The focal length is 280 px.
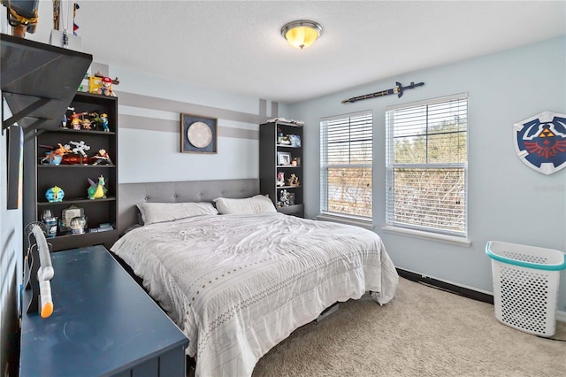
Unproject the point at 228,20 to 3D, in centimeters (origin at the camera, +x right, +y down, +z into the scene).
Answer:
(-41, -126, 208)

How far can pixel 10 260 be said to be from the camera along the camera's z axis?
44.6 inches

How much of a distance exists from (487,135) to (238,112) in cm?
307

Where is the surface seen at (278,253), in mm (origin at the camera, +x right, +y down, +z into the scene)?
(-35, 472, 2006)

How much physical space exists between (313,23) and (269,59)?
2.62 feet

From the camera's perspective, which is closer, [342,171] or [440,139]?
[440,139]

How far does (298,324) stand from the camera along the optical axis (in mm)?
1860

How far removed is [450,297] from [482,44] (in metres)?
2.44

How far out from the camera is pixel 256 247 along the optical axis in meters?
2.15

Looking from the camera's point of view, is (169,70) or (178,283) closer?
(178,283)

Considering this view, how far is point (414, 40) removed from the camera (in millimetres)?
2393

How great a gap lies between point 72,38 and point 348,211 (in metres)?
3.64

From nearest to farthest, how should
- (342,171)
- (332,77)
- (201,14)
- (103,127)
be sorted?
(201,14)
(103,127)
(332,77)
(342,171)

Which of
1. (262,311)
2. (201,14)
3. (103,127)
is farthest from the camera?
(103,127)

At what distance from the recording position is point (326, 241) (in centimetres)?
231

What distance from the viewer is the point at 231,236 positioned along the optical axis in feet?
8.09

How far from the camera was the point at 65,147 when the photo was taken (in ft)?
8.86

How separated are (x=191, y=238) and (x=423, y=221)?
2587mm

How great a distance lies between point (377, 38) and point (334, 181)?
2199 mm

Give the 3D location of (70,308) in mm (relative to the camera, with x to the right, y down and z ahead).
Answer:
(-908, 512, 1181)

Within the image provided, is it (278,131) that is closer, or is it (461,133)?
(461,133)

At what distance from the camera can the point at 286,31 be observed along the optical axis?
2184 millimetres

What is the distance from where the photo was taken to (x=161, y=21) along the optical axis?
6.87 ft
